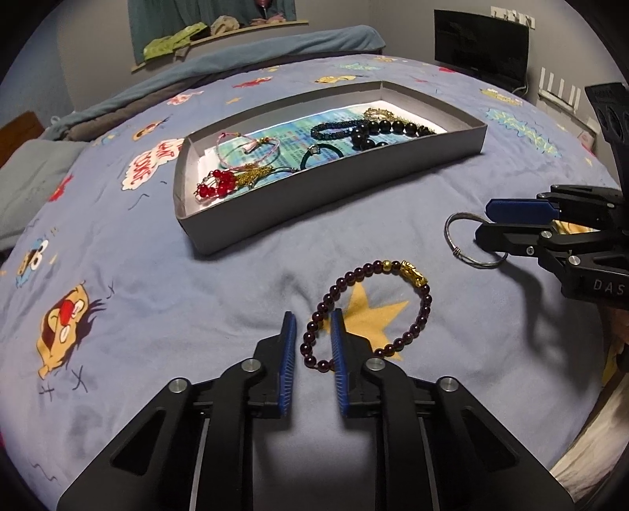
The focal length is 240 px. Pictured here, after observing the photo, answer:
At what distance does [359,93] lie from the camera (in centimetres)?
28.6

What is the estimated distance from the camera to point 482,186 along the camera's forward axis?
0.160m

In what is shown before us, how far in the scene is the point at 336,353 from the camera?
0.298ft

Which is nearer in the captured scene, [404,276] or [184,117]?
[404,276]

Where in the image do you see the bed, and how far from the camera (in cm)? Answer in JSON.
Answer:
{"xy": [165, 275], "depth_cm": 14.7}

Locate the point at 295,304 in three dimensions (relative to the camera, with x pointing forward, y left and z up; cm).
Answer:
(12.2, 1.0, -2.3)

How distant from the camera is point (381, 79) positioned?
1.472ft

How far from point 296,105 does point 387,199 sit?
20.7 cm

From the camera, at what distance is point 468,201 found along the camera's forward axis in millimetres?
152

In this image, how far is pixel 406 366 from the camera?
0.321 feet

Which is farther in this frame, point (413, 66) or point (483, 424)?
point (413, 66)

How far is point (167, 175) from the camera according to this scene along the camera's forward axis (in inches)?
9.53

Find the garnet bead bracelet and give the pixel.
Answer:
[426, 302]

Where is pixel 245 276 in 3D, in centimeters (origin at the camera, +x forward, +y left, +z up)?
(13.9, 4.1, -1.0)

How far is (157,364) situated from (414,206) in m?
0.189

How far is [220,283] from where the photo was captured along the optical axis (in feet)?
0.452

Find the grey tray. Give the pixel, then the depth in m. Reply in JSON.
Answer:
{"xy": [330, 184], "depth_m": 0.155}

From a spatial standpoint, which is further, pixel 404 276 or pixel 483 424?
pixel 404 276

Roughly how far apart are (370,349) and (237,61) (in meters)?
1.203

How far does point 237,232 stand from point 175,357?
0.285 ft
